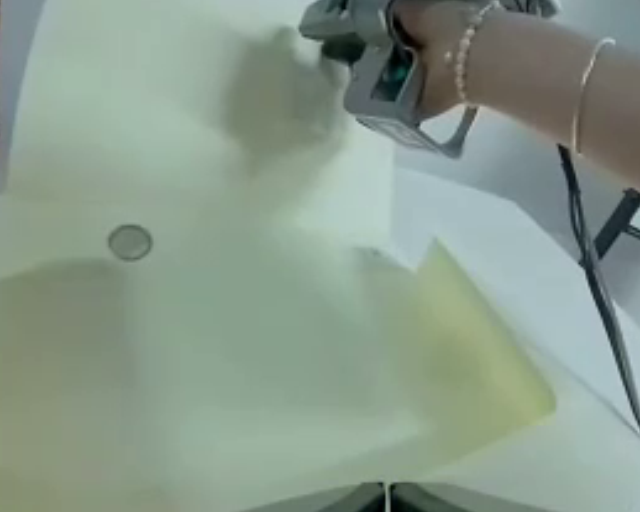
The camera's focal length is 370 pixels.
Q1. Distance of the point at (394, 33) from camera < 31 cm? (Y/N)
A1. Y

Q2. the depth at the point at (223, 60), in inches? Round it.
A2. That's 12 in.

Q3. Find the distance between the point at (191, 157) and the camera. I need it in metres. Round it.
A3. Its depth is about 0.30 m.

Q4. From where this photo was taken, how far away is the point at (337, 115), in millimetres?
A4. Around 341 mm.

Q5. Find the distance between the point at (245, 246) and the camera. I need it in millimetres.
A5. The point at (245, 246) sits about 295 mm away.

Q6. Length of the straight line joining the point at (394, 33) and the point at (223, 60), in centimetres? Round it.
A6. I'd say 15 cm.

